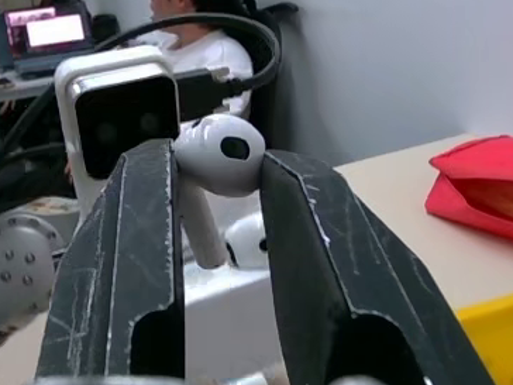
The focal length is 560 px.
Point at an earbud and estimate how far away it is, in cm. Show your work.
Location: (220, 150)
Endpoints: (211, 192), (224, 115)
Size in the image = sqrt((224 - 211)**2 + (192 - 115)**2) = 78 px
Physical size ~ 1.4 cm
Distance = focal length * physical size / size in the image = 560 * 1.4 / 78 = 10.1 cm
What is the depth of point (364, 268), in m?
0.065
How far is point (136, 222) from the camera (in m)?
0.070
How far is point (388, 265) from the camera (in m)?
0.066
